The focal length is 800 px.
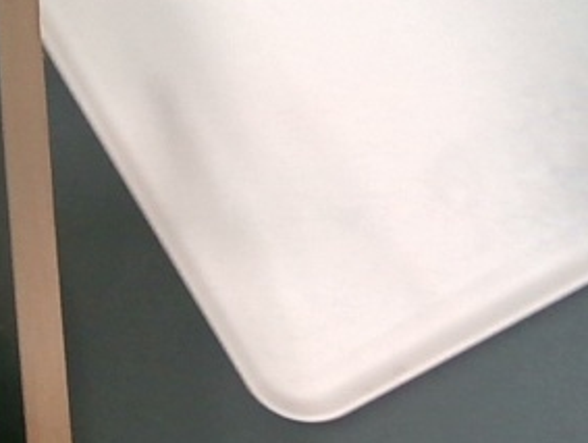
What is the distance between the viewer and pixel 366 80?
15.23 inches

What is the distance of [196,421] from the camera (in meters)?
0.411

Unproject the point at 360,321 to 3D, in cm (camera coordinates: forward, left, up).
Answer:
(39.5, -3.3, -4.9)

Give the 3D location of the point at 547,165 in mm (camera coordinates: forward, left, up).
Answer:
(379, -118, 26)

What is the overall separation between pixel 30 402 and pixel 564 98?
283 millimetres

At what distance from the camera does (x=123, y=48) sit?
0.401 m

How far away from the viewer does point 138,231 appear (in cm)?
40.9

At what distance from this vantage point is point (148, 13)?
398mm

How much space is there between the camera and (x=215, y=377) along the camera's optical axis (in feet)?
1.339

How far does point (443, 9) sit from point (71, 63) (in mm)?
185

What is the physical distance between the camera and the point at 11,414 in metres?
0.133

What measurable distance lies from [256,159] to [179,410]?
13.6cm

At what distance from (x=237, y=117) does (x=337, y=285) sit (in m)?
0.096

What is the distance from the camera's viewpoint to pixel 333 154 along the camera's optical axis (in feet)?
1.284

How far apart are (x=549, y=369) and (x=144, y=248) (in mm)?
209

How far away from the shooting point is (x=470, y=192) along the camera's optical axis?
384 millimetres

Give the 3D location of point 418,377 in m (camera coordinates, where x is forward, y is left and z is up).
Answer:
(0.394, -0.061, -0.077)

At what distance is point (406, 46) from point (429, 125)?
3.9 centimetres
